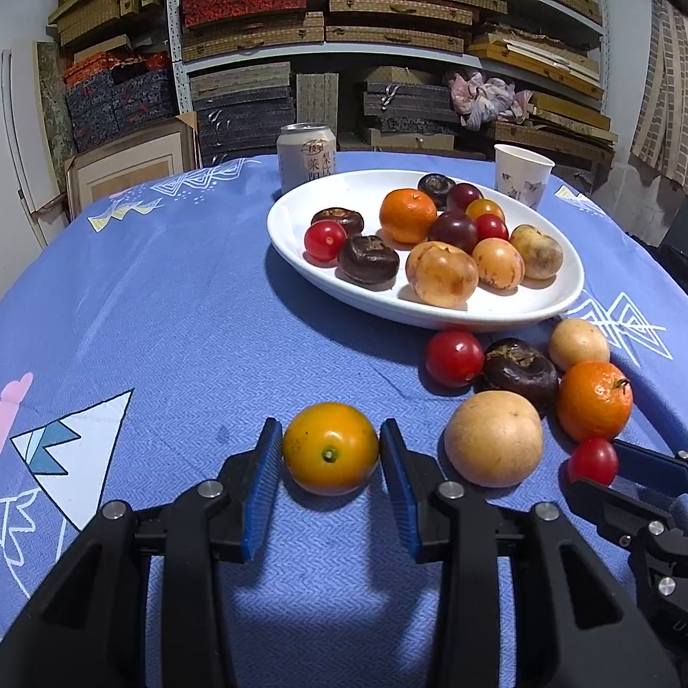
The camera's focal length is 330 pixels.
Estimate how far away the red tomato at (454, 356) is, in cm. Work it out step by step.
True size ≈ 2.8 cm
Opposite edges: (454, 329), (454, 388)
Apparent size = 388 - 329 = 59 px
Distance from the camera = focal length × true size / apparent size = 330 × 2.8 / 59 = 15.7 cm
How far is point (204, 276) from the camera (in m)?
0.241
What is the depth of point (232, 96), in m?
0.924
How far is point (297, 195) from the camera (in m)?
0.270
